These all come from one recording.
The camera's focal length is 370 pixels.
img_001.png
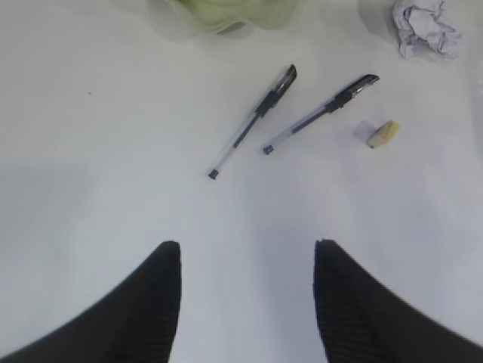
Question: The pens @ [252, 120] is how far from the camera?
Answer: 15.3 in

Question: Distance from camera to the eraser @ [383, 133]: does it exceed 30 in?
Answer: no

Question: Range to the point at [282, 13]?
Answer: 16.5 in

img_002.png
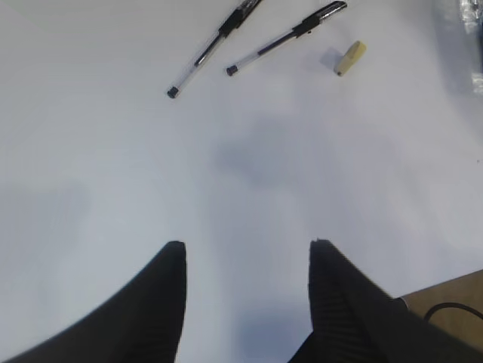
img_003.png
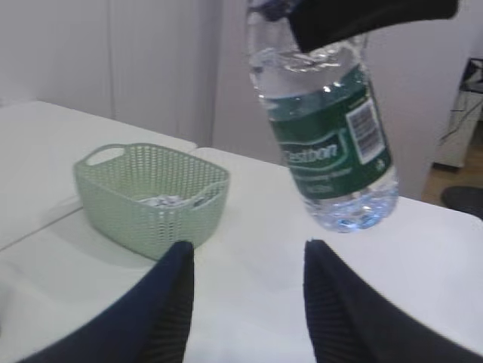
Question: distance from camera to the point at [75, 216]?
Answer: 22.9 in

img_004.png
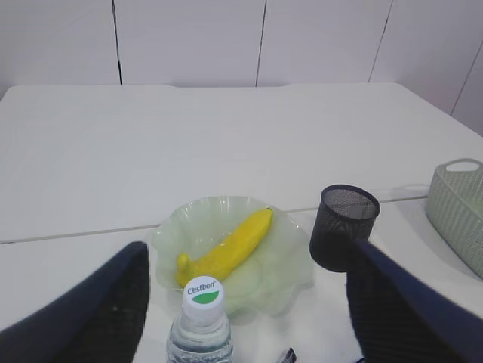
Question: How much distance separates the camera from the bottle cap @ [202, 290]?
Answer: 11.6 in

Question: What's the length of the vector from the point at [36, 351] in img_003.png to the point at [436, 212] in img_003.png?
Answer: 25.3 in

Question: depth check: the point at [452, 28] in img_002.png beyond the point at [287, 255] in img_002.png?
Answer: yes

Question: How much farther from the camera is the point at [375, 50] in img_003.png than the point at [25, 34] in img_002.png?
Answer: 50.1 in

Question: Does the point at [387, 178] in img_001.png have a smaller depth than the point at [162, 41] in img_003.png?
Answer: yes

